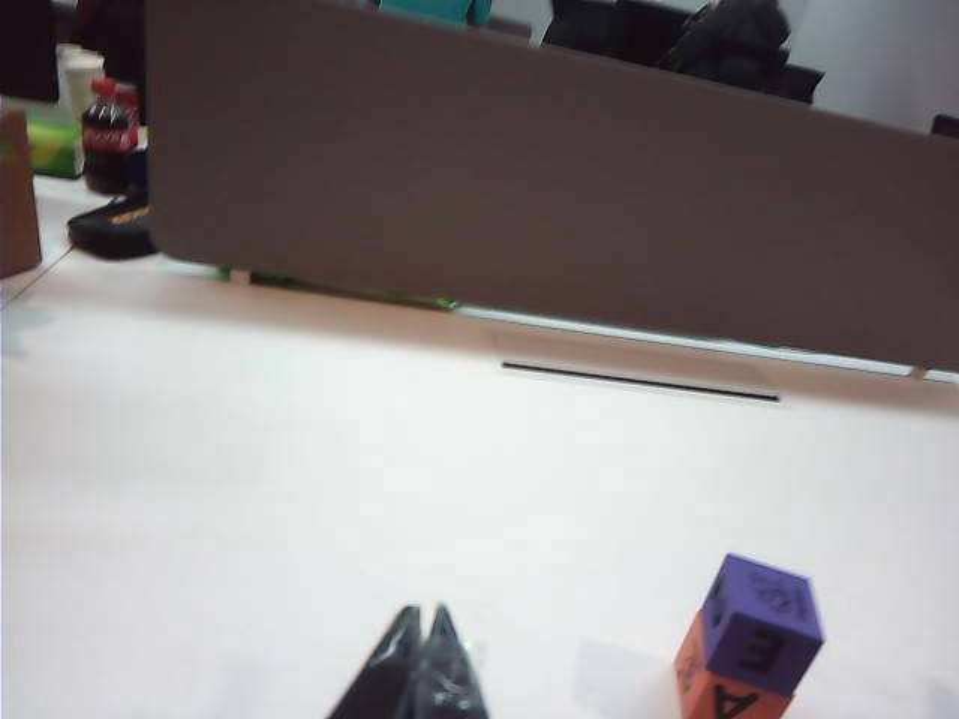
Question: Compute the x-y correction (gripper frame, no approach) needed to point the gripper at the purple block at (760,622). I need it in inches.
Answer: Right by 6.1 in and down by 9.0 in.

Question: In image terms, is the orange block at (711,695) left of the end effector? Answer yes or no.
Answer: No.

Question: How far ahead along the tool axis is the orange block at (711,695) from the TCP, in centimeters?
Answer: 19.5 cm.

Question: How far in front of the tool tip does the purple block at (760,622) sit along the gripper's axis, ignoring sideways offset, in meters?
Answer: 0.196 m.

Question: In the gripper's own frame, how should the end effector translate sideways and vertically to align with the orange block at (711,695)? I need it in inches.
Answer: Right by 5.4 in and down by 11.4 in.

